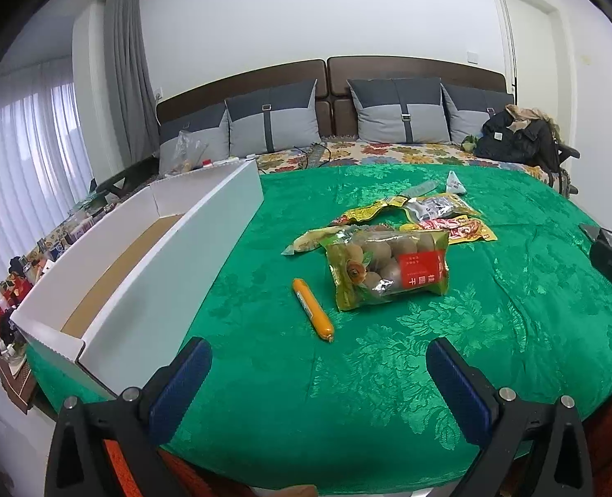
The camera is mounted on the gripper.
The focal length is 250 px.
What is the distance between the camera and the spot at x=231, y=404?

18.4 centimetres

For this image, is the camera closer to the spot at x=297, y=122 or not, when compared with the spot at x=200, y=438? Write 1 for yes and 0 for no.

0

The spot at x=303, y=427 is how far from the camera?

16.1 centimetres

Find the real distance, not the image one, between the spot at x=259, y=352 and the spot at x=200, y=438.

10.5 centimetres

For this image, determine the depth of the spot at x=152, y=373.

19.3 centimetres

